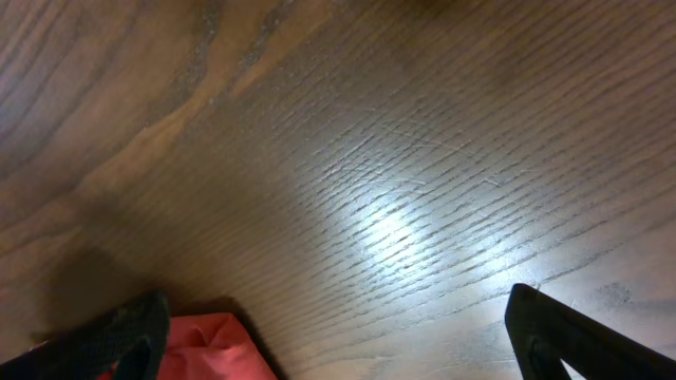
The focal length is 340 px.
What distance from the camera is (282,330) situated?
222 millimetres

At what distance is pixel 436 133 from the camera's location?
0.494 feet

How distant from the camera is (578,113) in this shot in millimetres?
137

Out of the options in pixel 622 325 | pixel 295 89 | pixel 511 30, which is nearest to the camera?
pixel 511 30

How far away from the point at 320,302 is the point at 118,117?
0.150 m

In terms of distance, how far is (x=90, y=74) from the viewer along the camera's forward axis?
6.60 inches

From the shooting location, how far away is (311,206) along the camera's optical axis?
0.178 m

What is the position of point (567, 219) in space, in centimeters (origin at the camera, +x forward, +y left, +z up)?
(15.6, -10.7, -1.4)

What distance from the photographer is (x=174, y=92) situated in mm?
164

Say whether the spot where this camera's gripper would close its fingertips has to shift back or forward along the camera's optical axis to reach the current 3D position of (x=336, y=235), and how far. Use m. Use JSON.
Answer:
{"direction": "forward", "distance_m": 0.088}

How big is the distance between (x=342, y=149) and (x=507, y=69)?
0.248 feet

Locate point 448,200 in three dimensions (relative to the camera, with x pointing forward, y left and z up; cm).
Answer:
(16.3, -5.4, -0.5)

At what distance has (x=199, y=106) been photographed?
0.165 m

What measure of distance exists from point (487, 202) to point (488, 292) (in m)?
0.055

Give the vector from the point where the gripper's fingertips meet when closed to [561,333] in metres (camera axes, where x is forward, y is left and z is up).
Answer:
(-0.022, -0.049, 0.004)

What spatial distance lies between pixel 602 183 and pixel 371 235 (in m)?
0.106

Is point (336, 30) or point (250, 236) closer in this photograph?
point (336, 30)

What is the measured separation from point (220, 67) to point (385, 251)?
0.398ft

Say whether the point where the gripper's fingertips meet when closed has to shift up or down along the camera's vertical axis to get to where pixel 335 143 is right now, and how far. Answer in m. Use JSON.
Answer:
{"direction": "up", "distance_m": 0.056}

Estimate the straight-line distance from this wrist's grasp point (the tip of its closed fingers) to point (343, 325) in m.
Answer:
0.126

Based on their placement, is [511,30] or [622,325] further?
[622,325]

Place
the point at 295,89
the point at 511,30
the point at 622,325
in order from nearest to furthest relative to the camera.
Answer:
the point at 511,30 → the point at 295,89 → the point at 622,325

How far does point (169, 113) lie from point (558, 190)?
186 millimetres

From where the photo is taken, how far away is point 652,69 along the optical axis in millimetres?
126

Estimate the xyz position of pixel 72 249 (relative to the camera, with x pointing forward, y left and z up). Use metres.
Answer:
(0.225, 0.174, -0.040)

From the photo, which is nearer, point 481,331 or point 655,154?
point 655,154

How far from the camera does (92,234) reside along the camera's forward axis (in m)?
0.215
